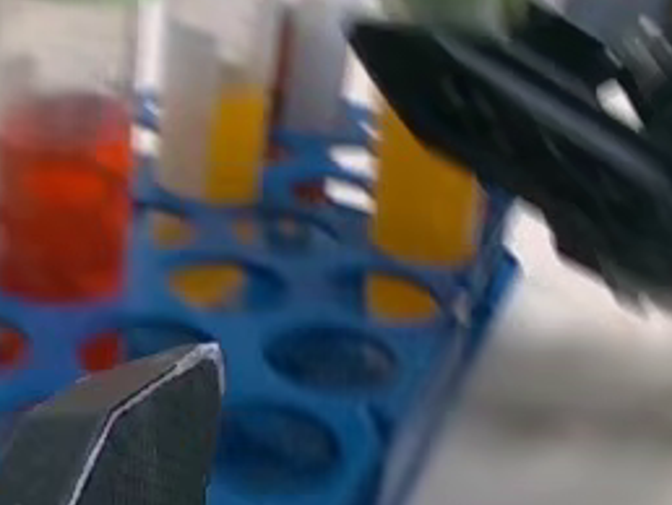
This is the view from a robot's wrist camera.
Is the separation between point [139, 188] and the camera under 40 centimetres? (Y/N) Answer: Y.
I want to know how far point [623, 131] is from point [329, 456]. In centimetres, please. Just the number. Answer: 10.4
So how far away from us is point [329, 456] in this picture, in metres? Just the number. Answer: 0.190
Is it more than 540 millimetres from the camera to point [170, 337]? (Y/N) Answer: N.
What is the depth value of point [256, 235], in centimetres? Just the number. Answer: 27.2
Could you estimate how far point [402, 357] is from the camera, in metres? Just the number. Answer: 0.218
